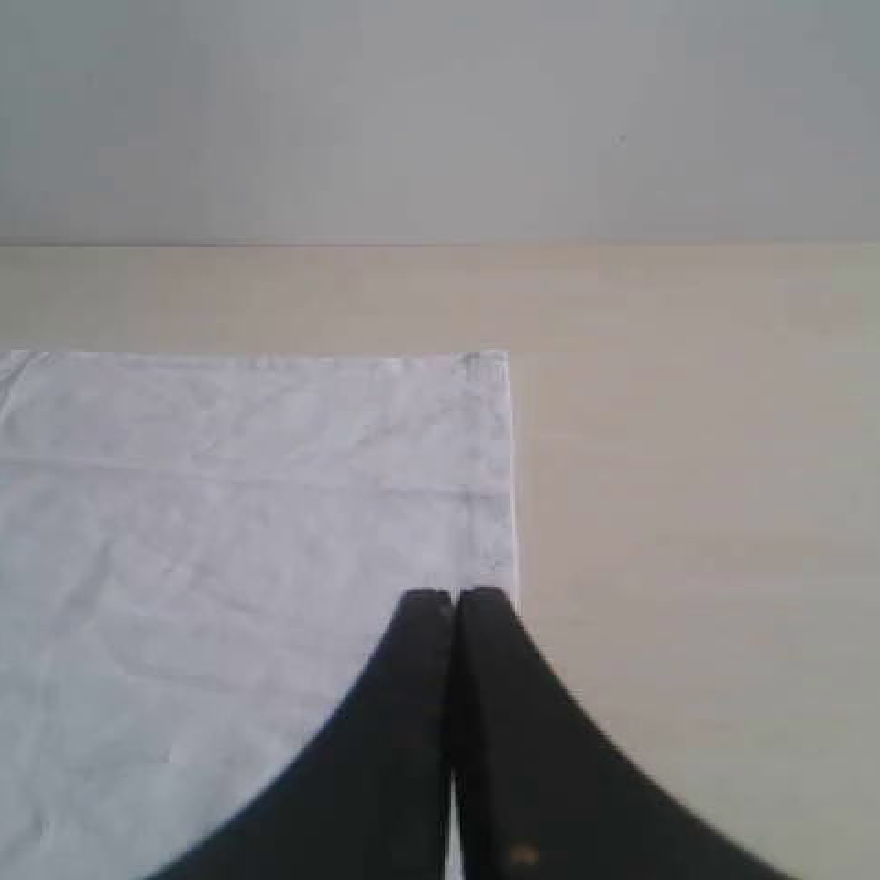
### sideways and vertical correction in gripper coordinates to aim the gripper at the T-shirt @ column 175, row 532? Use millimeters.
118 millimeters left / 117 millimeters down.

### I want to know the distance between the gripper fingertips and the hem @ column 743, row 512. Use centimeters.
Approx. 31.8 centimeters.

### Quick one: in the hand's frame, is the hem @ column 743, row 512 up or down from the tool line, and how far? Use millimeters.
115 millimeters down.

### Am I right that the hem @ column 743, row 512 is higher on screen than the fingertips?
Yes.

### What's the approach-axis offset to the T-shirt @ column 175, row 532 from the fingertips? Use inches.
Approx. 9.9 inches.

